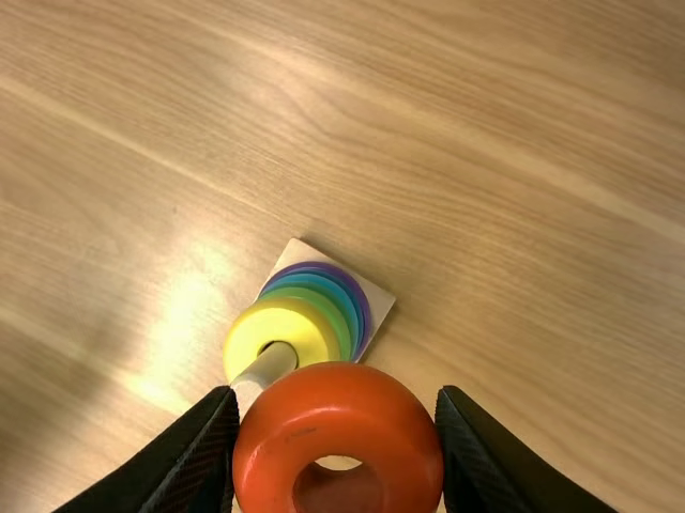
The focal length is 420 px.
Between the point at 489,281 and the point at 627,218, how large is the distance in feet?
0.35

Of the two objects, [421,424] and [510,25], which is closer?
[421,424]

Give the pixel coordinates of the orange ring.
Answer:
[338,402]

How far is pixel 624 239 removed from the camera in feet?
0.96

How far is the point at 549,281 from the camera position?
29.6 cm

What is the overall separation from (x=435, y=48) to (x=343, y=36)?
0.224 ft

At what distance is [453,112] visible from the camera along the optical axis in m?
0.30

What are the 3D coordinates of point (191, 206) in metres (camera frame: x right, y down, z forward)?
(-0.110, -0.039, 0.315)

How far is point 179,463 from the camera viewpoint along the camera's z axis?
0.06 metres

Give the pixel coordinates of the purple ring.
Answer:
(367, 321)

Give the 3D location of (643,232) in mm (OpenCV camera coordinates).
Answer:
(219, -18, 292)

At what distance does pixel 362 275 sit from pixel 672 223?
22.2 centimetres

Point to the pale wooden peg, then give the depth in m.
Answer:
(269, 369), 0.143 m

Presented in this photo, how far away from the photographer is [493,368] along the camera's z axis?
11.76 inches

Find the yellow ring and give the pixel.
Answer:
[279, 316]

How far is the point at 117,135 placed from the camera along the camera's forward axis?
319 mm

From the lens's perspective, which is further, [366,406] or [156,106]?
[156,106]

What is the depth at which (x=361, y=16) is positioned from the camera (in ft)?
1.00

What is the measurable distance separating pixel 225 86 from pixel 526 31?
0.22m

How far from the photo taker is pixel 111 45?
32.0cm

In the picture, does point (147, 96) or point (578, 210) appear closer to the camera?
point (578, 210)
